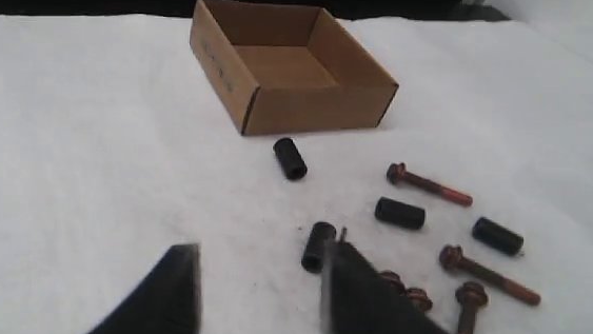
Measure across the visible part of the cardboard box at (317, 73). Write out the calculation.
Physical span ≈ 18.1 cm
Edges: (200, 64), (394, 80)
Span in pixels = sqrt((394 - 200)^2 + (80 - 64)^2) = 195 px
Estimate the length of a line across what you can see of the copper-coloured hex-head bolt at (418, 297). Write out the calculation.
Physical span ≈ 1.7 cm
Edges: (410, 289), (430, 309)
Span in pixels = sqrt((430 - 410)^2 + (309 - 289)^2) = 28 px
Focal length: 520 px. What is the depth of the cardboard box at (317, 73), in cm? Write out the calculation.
Distance = focal length * physical span / span in pixels = 520 * 18.1 / 195 = 48.3 cm
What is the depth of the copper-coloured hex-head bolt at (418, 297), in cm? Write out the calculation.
Distance = focal length * physical span / span in pixels = 520 * 1.7 / 28 = 31.6 cm
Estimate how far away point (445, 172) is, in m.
0.47
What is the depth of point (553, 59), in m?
0.73
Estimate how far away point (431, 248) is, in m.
0.39
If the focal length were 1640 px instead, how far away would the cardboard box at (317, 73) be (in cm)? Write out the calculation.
Distance = focal length * physical span / span in pixels = 1640 * 18.1 / 195 = 152.2 cm
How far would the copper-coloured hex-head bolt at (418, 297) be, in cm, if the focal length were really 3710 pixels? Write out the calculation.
Distance = focal length * physical span / span in pixels = 3710 * 1.7 / 28 = 225.2 cm
